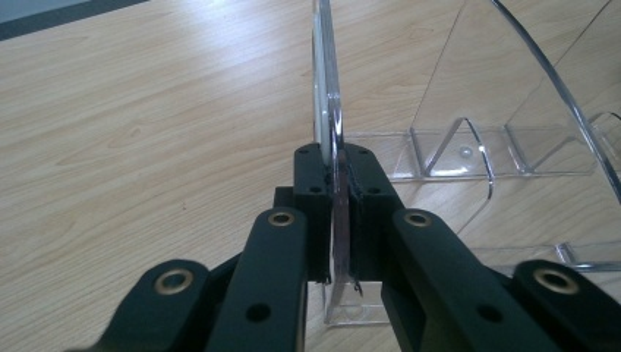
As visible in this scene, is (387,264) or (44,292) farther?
(44,292)

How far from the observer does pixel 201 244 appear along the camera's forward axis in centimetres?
21.5

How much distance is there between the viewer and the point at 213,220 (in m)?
0.224

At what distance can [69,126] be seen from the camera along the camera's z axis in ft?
0.894

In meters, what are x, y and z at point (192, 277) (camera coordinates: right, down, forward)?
(-0.023, 0.020, 0.061)

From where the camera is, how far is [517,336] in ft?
0.152

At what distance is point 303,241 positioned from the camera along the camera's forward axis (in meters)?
0.070

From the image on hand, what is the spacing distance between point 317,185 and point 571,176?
252mm

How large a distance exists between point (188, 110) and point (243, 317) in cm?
26.2

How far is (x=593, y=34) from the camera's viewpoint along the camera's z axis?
329mm

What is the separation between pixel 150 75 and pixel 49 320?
217 millimetres

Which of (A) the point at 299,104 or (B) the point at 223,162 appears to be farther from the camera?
(A) the point at 299,104

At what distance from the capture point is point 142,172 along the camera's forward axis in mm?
247

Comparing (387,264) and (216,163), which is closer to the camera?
(387,264)

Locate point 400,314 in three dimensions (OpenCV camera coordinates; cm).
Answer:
(2.1, 3.2, 7.3)

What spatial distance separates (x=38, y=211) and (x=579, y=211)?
389mm

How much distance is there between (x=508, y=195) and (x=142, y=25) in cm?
39.6

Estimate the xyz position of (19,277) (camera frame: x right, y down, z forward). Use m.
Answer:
(-0.189, 0.066, 0.205)

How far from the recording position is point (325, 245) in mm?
86

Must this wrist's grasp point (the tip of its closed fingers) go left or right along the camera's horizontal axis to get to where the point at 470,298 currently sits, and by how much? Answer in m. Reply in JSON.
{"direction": "right", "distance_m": 0.017}

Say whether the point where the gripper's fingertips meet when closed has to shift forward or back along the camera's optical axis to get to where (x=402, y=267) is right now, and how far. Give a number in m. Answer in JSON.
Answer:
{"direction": "back", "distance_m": 0.041}

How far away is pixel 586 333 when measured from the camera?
48 mm

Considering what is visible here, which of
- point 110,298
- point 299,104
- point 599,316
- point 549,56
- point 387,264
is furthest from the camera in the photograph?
point 549,56

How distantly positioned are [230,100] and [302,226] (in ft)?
0.776

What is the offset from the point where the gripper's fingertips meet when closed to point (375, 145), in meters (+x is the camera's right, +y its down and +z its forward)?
(0.043, -0.026, 0.145)

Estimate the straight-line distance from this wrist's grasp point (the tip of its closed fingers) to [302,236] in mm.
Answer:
43

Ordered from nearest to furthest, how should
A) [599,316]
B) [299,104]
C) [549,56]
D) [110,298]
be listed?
1. [599,316]
2. [110,298]
3. [299,104]
4. [549,56]
